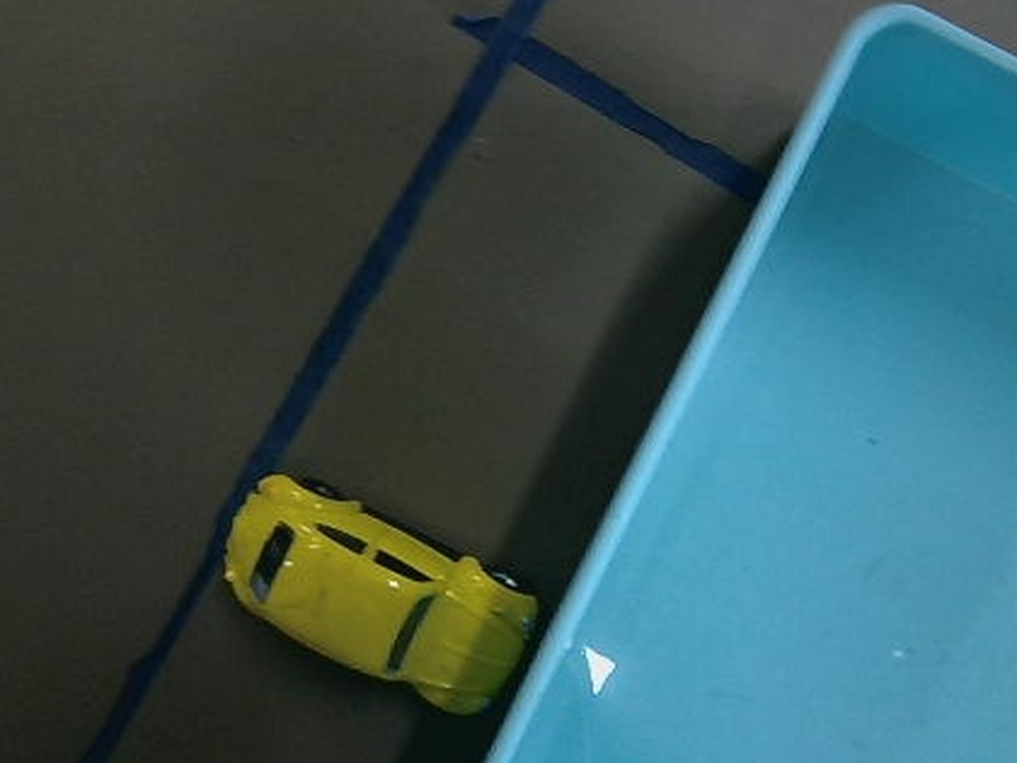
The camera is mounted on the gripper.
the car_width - 50 millimetres
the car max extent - 105 millimetres
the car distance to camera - 354 millimetres
